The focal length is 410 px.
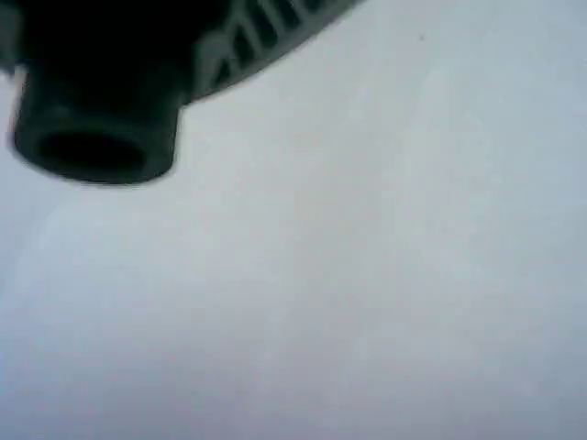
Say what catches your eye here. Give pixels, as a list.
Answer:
- black sleeve (93,148)

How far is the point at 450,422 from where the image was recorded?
0.750 feet

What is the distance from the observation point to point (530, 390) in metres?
0.224

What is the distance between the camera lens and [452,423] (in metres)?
0.229

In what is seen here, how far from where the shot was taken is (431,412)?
8.98 inches

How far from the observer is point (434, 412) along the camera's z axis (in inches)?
8.98
